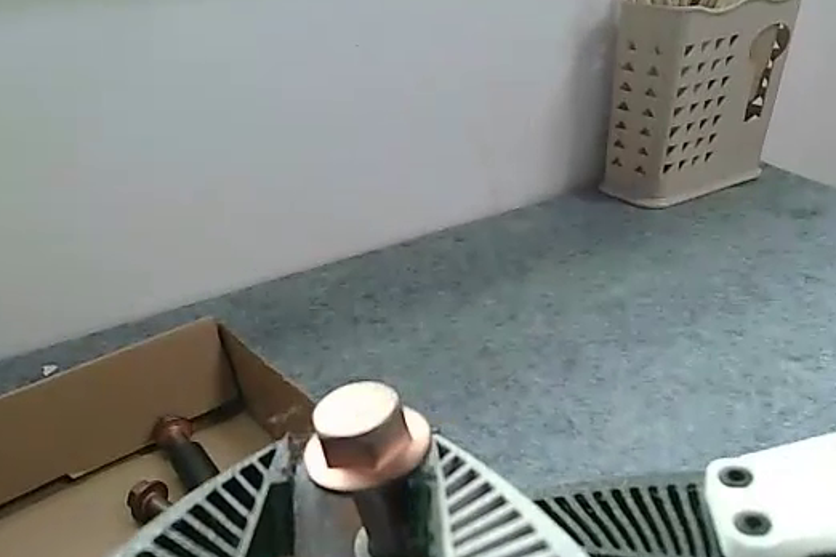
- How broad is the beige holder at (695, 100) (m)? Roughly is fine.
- 0.14 m wide.
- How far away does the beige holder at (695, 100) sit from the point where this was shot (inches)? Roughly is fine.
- It's 23 in away.
